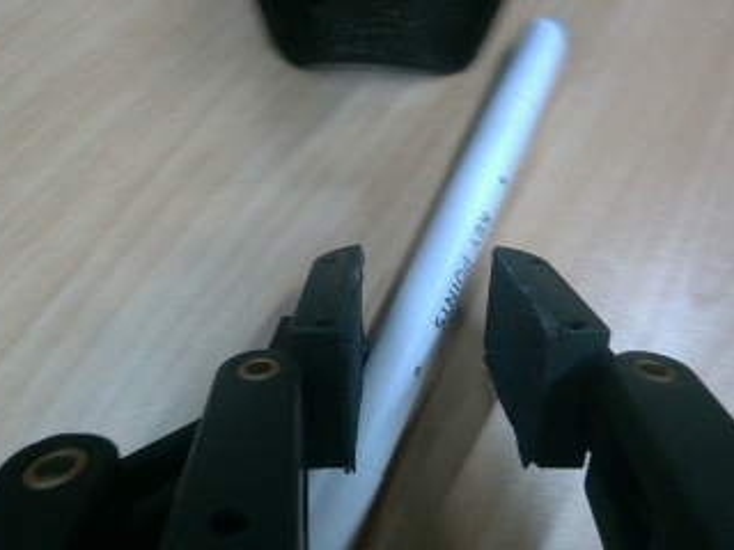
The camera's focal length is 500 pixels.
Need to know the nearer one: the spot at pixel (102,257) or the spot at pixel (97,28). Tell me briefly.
The spot at pixel (102,257), by the look of it.
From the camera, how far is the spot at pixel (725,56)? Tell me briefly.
Estimated at 13.7 centimetres.
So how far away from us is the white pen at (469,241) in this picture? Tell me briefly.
11.2 centimetres, roughly.
